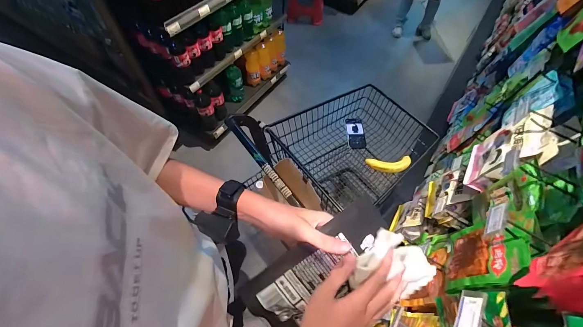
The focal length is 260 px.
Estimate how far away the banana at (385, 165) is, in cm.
102.9
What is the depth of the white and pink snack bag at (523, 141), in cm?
76.5
